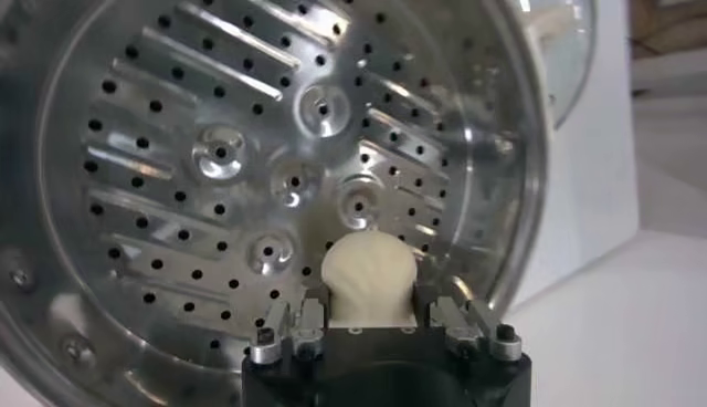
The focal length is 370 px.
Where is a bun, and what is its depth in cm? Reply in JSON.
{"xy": [368, 277], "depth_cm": 22.9}
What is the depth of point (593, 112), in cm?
53.1
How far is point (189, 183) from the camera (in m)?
0.224
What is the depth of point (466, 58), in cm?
24.4
